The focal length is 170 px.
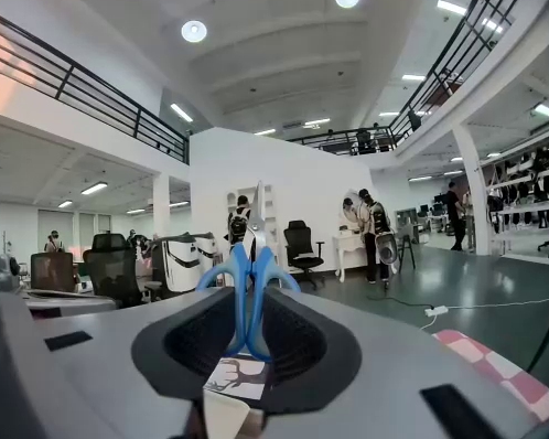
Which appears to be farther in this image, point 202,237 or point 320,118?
point 320,118

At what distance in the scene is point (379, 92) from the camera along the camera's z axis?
4077mm

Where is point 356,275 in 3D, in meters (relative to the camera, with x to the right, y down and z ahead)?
(1.481, 0.999, 2.854)

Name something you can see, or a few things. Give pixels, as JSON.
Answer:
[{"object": "blue handles", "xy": [249, 301]}]

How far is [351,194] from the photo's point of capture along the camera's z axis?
3.099m

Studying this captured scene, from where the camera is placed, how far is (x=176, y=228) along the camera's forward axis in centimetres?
605.2

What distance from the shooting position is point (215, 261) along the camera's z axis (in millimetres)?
3067

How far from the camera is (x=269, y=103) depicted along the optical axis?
228.80 inches

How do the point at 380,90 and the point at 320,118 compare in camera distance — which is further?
the point at 320,118

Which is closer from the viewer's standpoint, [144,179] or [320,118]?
[144,179]

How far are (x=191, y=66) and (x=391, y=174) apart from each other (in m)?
7.244

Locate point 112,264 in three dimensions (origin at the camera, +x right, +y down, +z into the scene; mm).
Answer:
(-1485, 456, 1120)

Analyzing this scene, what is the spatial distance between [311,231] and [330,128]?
6.623 m

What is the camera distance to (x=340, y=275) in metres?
2.933

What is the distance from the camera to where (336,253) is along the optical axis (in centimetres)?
309.4

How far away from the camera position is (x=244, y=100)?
18.260ft

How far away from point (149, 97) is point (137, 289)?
13.715 feet

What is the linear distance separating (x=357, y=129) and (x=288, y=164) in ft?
10.098
